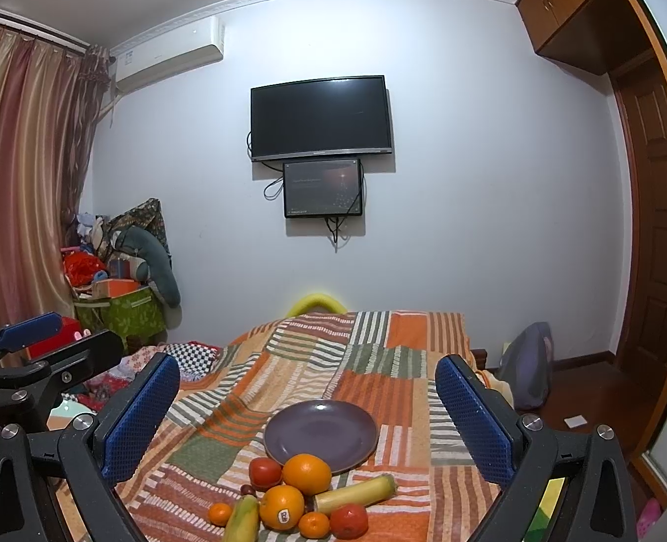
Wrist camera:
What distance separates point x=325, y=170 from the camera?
Estimated at 145 centimetres.
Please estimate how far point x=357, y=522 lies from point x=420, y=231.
roughly 142 centimetres
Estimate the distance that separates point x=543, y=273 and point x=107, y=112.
They're about 316 centimetres apart.
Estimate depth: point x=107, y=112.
Roughly 160 centimetres from the viewpoint.
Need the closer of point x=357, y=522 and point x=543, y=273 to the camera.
It's point x=357, y=522.
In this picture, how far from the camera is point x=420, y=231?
I'd estimate 153 centimetres.
